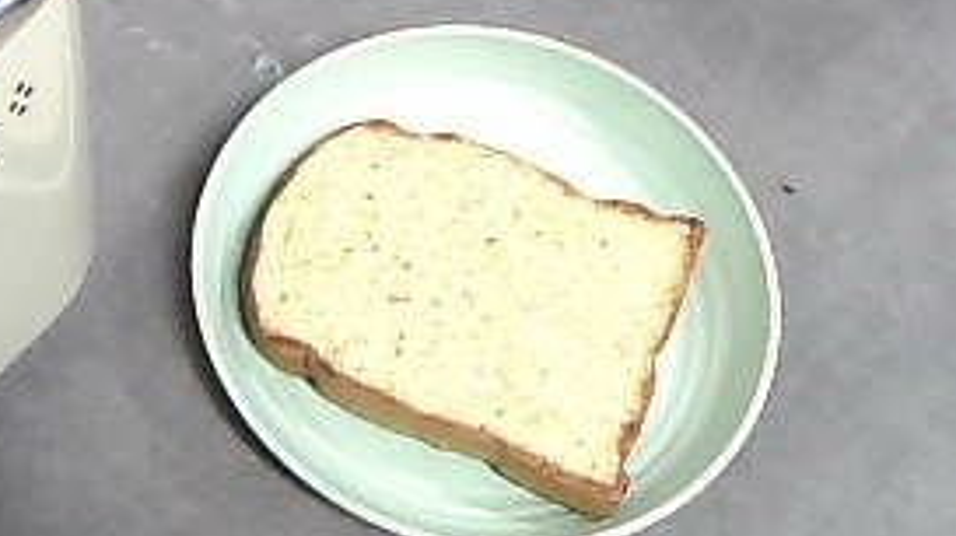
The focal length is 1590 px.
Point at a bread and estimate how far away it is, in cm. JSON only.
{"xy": [474, 306], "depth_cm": 52.1}
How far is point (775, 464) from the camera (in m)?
0.540
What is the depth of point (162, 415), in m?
0.525
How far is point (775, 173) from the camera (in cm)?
59.0
